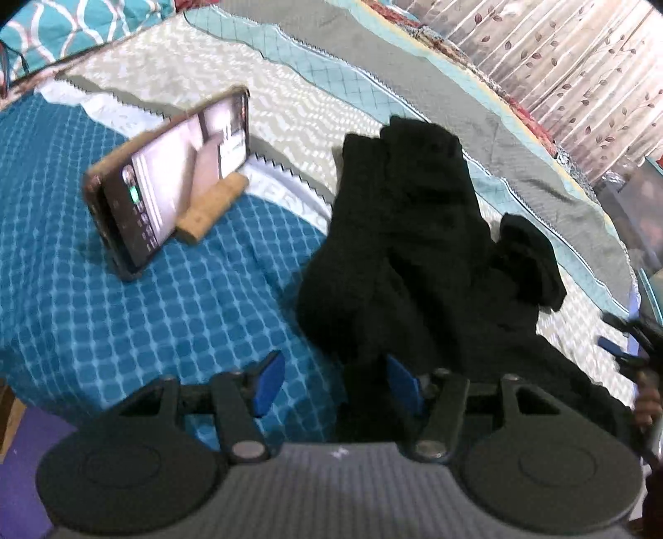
Q: What's the distance from my viewpoint to the spot at (300,149)?
A: I'd say 30.0 cm.
Q: Is the distance from the camera to the spot at (325,127) greater than the distance to the spot at (294,141)?
A: Yes.
Q: How much distance separates the camera from the spot at (442,47)?
A: Around 70.8 cm.
Q: If I'm looking through this camera, how far away is the spot at (295,234)?
A: 23.3 cm.
